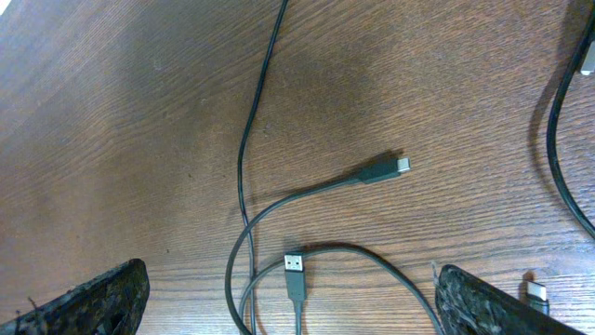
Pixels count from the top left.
Who is nearer to the camera, pixel (222,223) or pixel (495,140)?

pixel (495,140)

Distance to pixel (326,292) exceeds distance to pixel (573,102) by how much?

about 0.076 m

What's the distance from my viewpoint to pixel (505,209)?

about 0.161 m

Can you measure pixel (398,277) to pixel (505,209)?

about 0.074 m

Is pixel (460,180) less than 0.3 m out from the lens? Yes or no?

yes

Let me know the depth of pixel (398,277).

about 0.191 m

